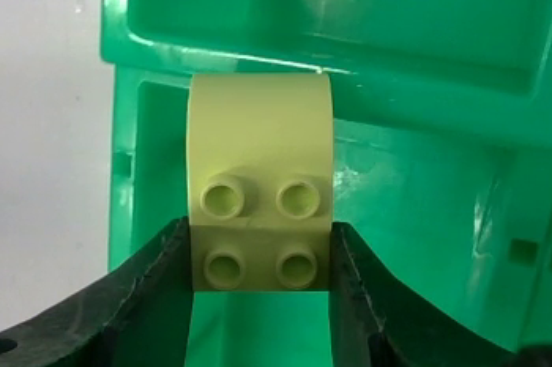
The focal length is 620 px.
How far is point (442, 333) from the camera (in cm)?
8.2
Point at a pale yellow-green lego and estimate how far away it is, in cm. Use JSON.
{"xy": [259, 129], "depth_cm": 13.8}
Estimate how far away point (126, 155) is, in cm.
17.8
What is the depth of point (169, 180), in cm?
19.4
